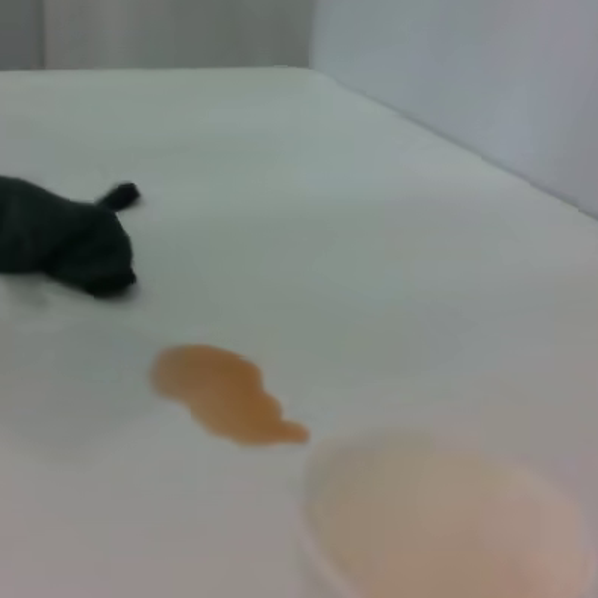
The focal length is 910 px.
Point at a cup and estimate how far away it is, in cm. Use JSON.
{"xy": [448, 524], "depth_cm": 33.5}
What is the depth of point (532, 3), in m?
0.65
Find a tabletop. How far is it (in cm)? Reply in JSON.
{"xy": [312, 176], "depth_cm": 64.5}
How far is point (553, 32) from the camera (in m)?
0.64
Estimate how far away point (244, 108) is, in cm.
76.9
